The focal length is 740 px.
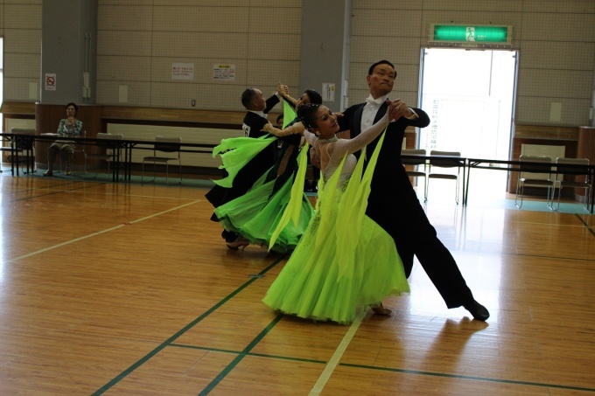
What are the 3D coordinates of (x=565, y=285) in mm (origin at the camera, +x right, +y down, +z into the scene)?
(2386, 779, 6617)

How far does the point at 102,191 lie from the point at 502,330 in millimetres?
8635

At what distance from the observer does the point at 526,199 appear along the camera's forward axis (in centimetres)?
1423

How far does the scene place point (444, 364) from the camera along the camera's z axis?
429 cm

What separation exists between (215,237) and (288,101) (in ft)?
6.25

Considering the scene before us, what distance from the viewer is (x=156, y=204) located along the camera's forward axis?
36.1ft

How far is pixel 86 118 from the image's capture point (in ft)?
52.0

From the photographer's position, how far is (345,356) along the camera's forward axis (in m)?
4.34

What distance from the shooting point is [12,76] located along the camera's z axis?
16969 mm

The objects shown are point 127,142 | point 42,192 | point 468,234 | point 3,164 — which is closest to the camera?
point 468,234

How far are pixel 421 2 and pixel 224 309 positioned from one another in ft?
37.1

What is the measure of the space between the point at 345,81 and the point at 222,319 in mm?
10279

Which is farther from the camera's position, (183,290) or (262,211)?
(262,211)

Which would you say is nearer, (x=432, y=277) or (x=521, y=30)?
(x=432, y=277)

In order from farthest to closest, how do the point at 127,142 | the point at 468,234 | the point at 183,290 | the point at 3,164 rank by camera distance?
the point at 3,164
the point at 127,142
the point at 468,234
the point at 183,290

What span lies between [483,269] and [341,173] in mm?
2632

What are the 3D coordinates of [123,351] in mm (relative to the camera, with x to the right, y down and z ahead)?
(-988, 876, 4230)

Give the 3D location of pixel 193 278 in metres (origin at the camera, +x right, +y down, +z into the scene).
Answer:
(-0.88, 0.68, 6.29)

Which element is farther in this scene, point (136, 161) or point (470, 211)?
point (136, 161)

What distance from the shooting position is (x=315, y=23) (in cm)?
1445

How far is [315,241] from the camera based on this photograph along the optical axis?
504 cm

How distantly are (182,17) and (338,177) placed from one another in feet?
38.8

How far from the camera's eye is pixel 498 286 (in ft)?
21.3
